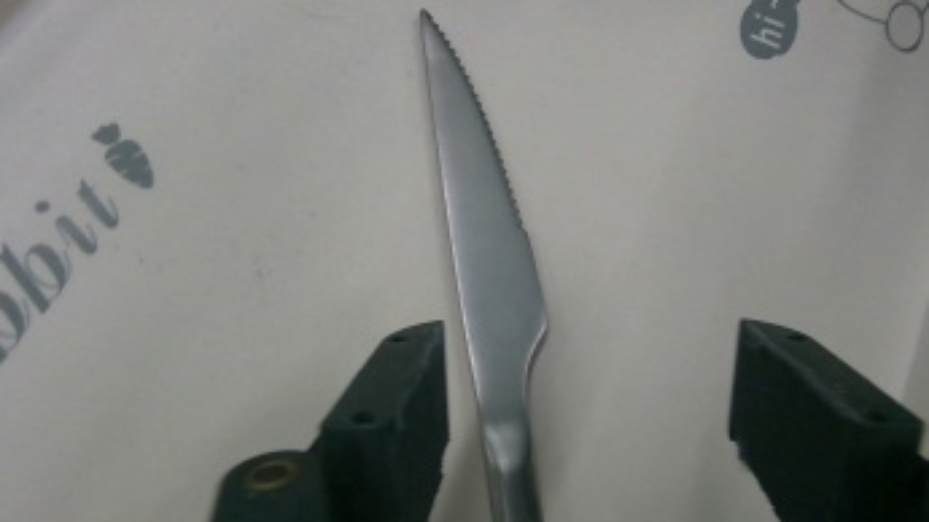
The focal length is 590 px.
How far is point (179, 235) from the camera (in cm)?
14.1
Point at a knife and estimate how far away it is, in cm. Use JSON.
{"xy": [499, 281], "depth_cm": 15.2}
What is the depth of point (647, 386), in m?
0.152
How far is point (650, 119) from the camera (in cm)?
17.3
